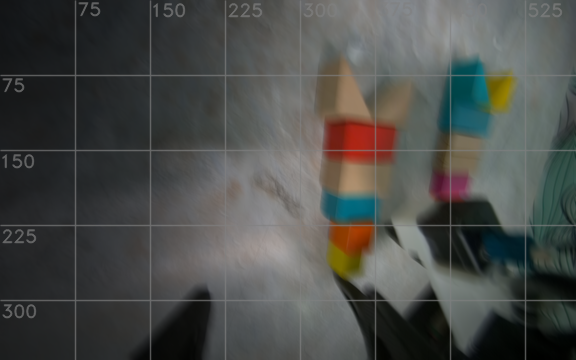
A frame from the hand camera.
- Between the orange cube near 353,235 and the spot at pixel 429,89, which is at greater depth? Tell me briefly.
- I'd go with the spot at pixel 429,89.
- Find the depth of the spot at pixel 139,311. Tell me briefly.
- 15.1cm or so.
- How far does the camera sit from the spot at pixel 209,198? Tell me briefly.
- The depth is 15.7cm.
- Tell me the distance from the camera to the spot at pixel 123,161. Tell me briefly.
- 13.0cm from the camera.
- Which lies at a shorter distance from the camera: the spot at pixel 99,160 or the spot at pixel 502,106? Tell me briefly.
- Looks like the spot at pixel 99,160.
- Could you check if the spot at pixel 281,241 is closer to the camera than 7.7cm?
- No
